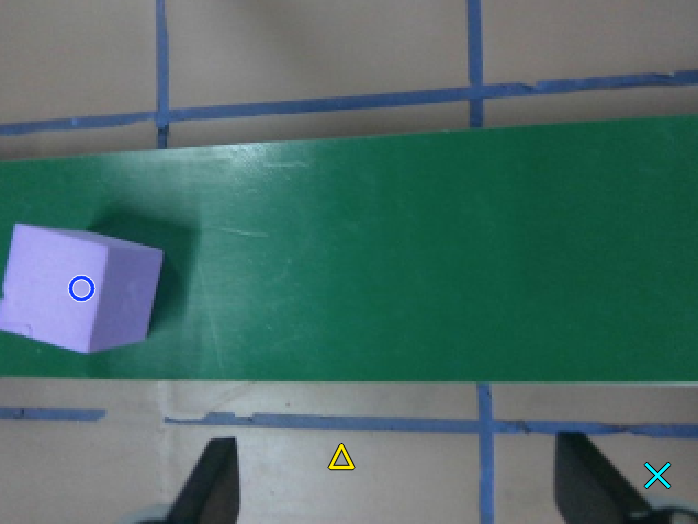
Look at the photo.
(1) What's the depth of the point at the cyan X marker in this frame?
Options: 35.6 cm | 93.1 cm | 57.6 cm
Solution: 35.6 cm
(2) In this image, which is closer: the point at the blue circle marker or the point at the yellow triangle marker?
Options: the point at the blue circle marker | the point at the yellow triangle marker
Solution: the point at the blue circle marker
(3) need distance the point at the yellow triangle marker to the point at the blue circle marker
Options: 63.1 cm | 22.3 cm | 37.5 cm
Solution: 22.3 cm
